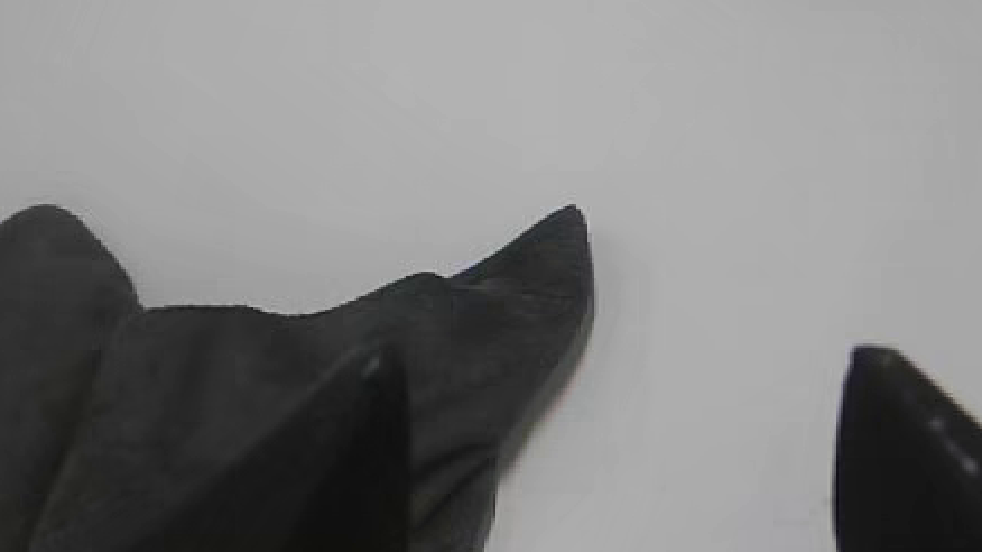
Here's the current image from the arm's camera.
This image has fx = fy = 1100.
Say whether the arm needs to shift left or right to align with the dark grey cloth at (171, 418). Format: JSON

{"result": "left"}

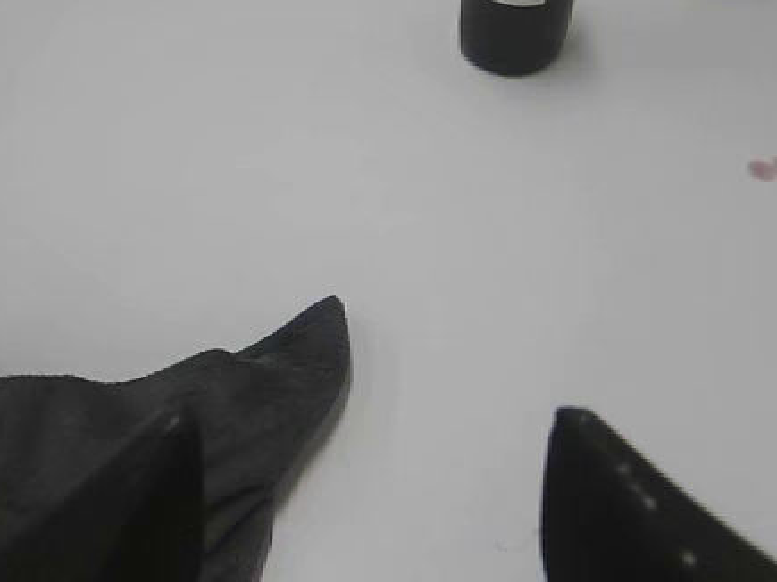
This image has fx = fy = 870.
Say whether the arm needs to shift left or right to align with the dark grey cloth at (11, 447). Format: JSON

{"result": "left"}

